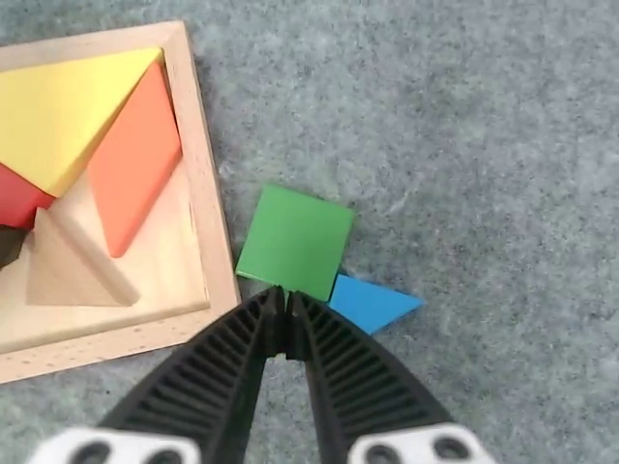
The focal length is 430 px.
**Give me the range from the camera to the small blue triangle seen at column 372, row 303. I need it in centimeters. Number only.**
16.0

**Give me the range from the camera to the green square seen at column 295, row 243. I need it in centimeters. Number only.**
16.1

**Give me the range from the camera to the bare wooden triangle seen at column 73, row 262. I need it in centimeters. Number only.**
16.1

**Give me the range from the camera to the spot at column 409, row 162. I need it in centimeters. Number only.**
17.7

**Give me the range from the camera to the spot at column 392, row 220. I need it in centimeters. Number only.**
17.4

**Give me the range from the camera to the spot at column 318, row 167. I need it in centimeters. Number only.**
17.5

